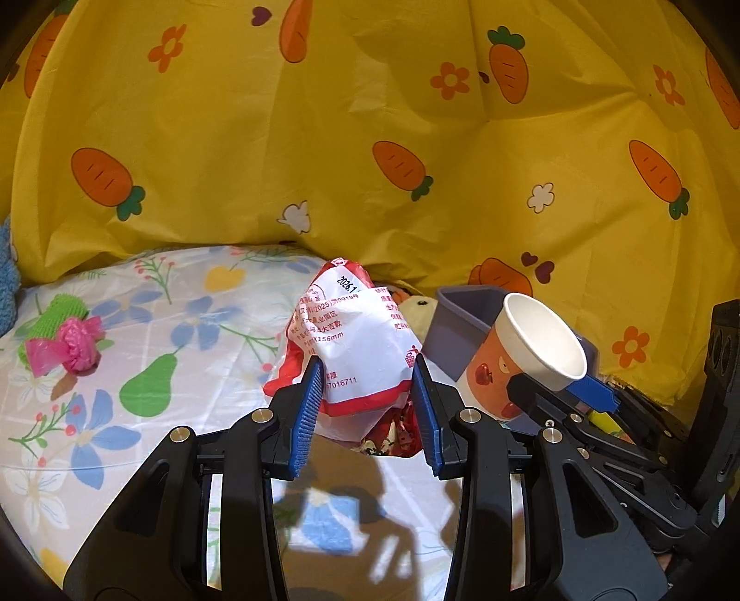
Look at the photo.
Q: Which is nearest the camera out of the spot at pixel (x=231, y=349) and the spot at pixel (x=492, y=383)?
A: spot at pixel (x=492, y=383)
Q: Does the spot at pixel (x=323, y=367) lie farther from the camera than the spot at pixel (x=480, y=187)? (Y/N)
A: N
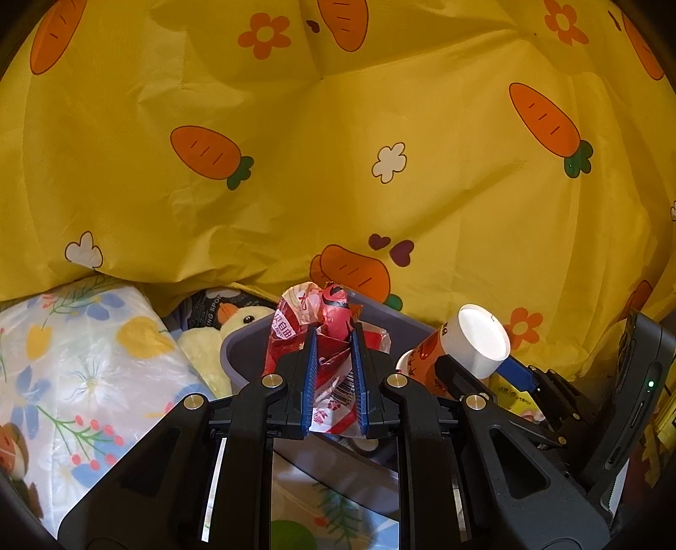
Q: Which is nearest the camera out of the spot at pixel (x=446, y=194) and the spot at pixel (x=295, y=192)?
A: spot at pixel (x=446, y=194)
